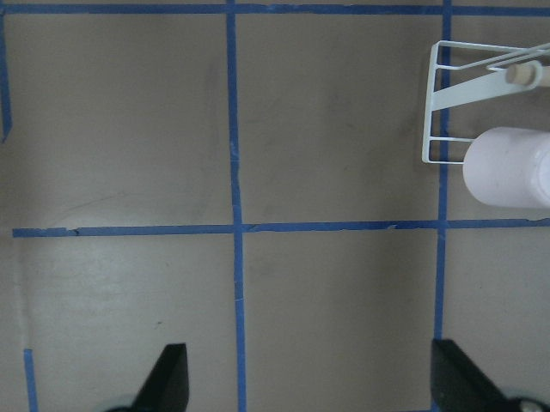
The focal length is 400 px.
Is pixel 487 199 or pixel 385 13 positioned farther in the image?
pixel 385 13

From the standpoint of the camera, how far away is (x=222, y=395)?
478mm

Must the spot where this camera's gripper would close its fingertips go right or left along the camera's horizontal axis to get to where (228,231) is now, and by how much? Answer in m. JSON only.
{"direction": "left", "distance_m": 0.070}

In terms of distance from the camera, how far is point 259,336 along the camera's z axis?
0.472 m

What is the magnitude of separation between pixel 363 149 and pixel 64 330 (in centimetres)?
40.2

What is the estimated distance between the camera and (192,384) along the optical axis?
47.5 centimetres

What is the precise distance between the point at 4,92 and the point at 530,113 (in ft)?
1.920

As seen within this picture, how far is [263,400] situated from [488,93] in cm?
41.3

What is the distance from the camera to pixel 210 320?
0.466 metres

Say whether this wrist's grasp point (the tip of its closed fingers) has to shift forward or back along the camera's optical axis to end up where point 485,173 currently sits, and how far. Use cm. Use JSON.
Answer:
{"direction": "forward", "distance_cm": 19.3}

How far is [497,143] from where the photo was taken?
0.344 m

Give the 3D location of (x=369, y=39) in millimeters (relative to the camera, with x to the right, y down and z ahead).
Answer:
(98, -180, 437)

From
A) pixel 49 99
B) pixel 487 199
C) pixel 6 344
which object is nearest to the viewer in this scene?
pixel 487 199

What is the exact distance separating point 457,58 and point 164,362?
448 mm

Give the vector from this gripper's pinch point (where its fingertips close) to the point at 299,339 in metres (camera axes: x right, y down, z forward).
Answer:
(0.012, 0.103, 0.315)

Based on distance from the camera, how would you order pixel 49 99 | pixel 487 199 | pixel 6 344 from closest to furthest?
pixel 487 199 → pixel 49 99 → pixel 6 344

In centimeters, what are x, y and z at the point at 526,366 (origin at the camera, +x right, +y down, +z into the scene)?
(30.9, 20.6, 49.5)

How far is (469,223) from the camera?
18.45 inches

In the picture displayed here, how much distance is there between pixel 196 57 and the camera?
0.430 meters

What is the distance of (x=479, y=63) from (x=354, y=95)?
145mm

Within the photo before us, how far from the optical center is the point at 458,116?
1.483 feet

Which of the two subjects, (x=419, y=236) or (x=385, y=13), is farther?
(x=419, y=236)

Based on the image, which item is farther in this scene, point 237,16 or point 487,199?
point 237,16

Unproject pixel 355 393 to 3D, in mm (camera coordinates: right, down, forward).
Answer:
(93, 234, 487)

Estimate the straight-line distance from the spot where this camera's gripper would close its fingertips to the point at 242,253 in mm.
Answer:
304

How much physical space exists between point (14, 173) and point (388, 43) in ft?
1.433

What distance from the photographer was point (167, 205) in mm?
447
